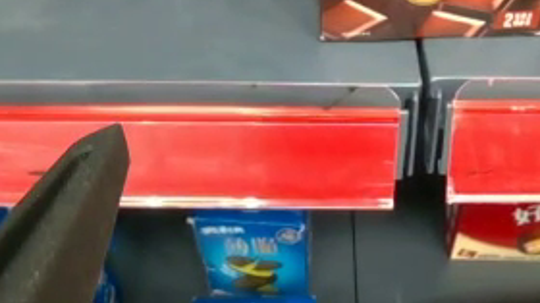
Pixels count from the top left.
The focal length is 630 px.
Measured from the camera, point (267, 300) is 47 cm away.
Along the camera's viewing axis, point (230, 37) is 25 cm out.
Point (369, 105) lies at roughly 22 cm from the camera.
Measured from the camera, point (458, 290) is 56 cm away.
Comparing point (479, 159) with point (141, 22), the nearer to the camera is point (479, 159).
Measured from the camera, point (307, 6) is 26 cm away.
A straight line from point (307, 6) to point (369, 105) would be 6 cm long.
